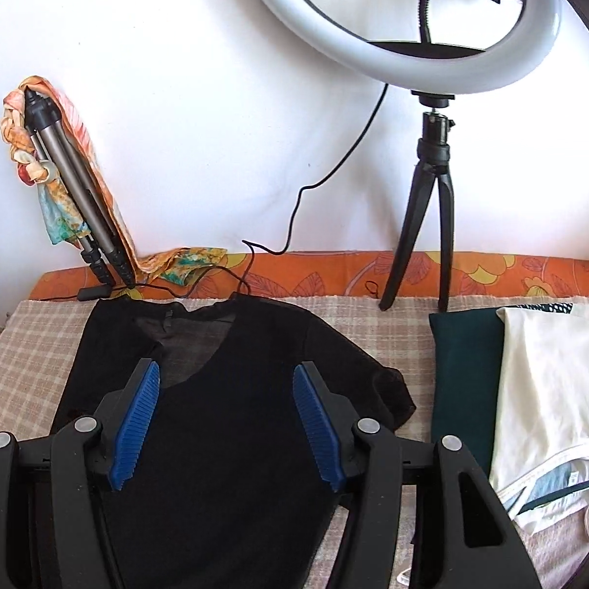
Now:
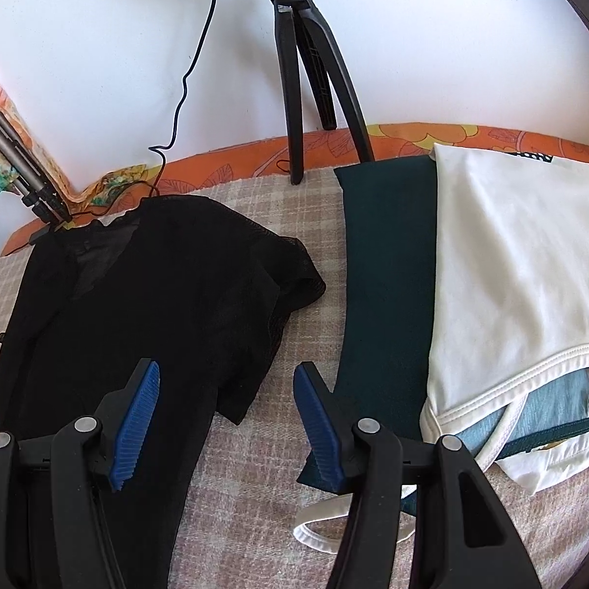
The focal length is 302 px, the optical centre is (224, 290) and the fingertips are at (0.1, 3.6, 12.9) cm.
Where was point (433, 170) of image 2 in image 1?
[502, 330]
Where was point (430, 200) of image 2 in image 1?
[497, 354]
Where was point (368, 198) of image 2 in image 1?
[455, 345]
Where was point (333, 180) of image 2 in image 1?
[415, 313]
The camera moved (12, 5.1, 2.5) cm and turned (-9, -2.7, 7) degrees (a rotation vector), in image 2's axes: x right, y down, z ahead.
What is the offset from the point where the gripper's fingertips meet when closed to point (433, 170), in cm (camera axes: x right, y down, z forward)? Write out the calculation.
Same point in image 1: (502, 330)
Lens distortion: too large to triangulate
Estimated depth ~ 14.5 cm
Right of the camera ~ 13.1 cm
Down from the camera ~ -7.6 cm
From the fingertips = (right, down, depth) - fingertips = (13.1, -7.6, 14.5) - (0.1, 3.6, 12.9) = (13.0, -11.2, 1.6) cm
Would the fingertips close on that exact spot? no
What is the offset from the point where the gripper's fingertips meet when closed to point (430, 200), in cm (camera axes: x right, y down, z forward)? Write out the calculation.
Same point in image 1: (497, 354)
Lens distortion: too large to triangulate
Estimated depth ~ 14.0 cm
Right of the camera ~ 11.9 cm
Down from the camera ~ -5.2 cm
From the fingertips = (right, down, depth) - fingertips = (11.9, -5.2, 14.0) - (0.1, 3.6, 12.9) = (11.8, -8.8, 1.1) cm
Would the fingertips close on that exact spot? no
